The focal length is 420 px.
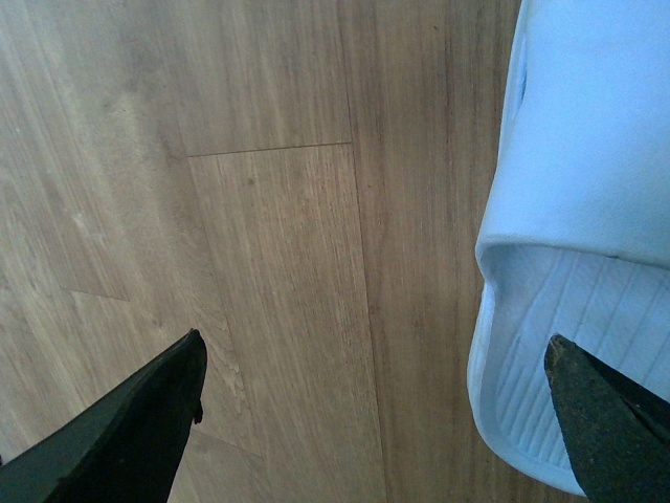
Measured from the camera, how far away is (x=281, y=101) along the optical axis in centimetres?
19.8

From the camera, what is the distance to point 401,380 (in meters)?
0.230

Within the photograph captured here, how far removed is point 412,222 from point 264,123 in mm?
89

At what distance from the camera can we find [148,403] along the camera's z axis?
0.074 m

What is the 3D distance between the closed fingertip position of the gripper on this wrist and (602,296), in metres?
0.097

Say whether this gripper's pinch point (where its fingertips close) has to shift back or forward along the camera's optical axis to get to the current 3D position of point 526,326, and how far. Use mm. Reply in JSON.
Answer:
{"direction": "forward", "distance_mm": 57}

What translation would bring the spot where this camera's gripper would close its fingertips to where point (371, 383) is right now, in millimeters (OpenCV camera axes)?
(12, 51, 141)

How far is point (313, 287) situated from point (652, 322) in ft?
0.502

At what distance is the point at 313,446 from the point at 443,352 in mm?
141

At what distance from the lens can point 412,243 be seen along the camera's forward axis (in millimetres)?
194

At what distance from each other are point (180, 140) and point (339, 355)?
0.156 m

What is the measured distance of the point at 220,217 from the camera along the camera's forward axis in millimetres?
251

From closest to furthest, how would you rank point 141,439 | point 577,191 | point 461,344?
point 141,439 < point 577,191 < point 461,344

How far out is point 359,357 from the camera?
0.239 metres

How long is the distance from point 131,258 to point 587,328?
0.301 m

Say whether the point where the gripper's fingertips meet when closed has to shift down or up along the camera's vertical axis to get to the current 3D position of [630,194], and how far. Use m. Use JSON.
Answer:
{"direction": "up", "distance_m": 0.035}

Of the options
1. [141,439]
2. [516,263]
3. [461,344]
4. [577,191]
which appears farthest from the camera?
[461,344]

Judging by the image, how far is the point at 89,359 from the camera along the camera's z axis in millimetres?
429

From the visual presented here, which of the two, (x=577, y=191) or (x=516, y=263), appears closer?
(x=577, y=191)

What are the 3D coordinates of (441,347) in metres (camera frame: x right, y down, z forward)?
(0.053, 0.045, 0.209)

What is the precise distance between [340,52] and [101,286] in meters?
0.298

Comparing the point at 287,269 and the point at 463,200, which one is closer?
the point at 463,200

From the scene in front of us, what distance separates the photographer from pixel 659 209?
8.5 cm

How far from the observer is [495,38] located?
14.7cm

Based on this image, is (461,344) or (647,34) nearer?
(647,34)

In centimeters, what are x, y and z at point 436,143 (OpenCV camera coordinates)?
(4.2, -4.7, 17.1)

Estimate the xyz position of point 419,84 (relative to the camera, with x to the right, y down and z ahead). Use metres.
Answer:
(0.034, -0.069, 0.165)
